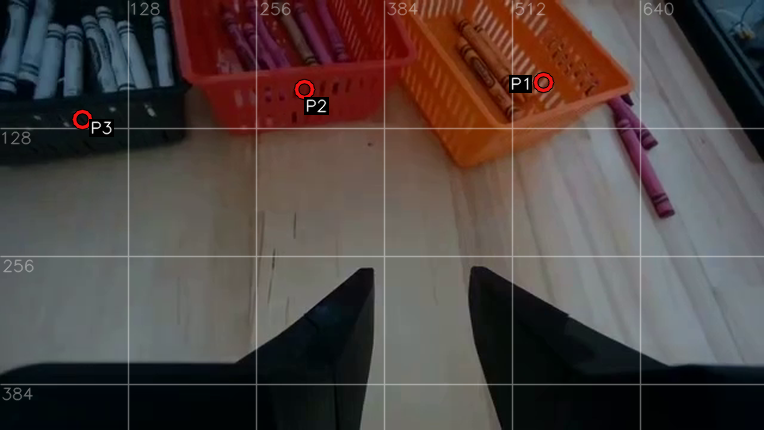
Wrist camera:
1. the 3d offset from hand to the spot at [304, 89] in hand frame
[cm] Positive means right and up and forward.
(-5.4, +4.8, +11.1)
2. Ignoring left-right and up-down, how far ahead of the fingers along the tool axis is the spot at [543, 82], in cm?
19.7
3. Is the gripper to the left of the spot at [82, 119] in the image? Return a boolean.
false
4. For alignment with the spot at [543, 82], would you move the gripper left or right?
right
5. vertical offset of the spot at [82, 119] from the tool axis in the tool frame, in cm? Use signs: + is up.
+3.6
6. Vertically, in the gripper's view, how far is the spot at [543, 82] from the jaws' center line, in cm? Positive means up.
+4.9
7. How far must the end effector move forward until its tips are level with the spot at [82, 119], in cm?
8.0
